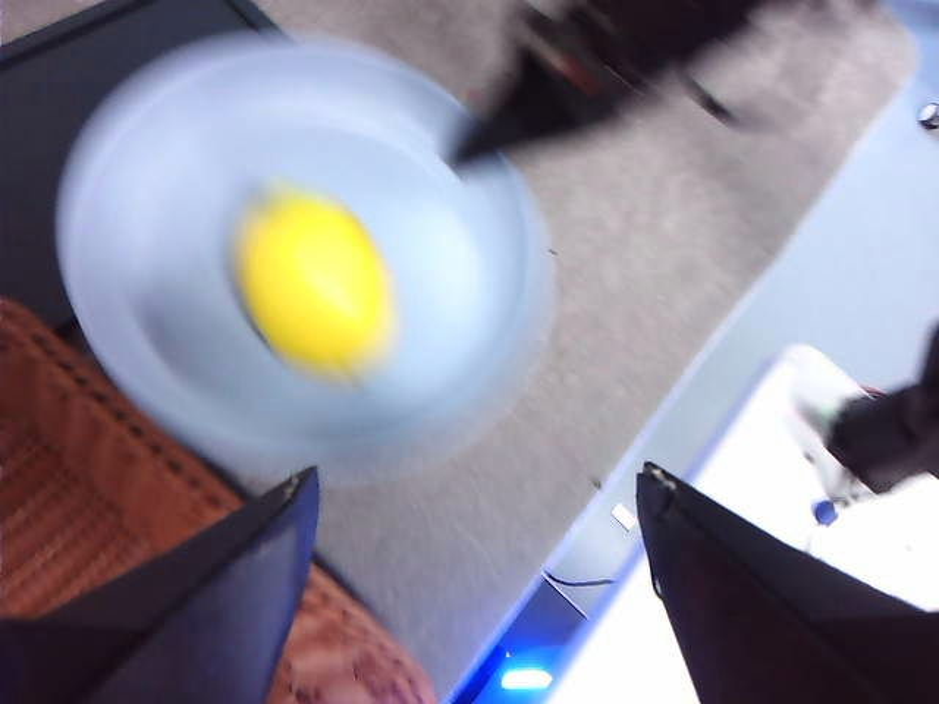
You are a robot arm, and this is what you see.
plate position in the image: (x=442, y=280)
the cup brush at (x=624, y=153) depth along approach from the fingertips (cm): Not found
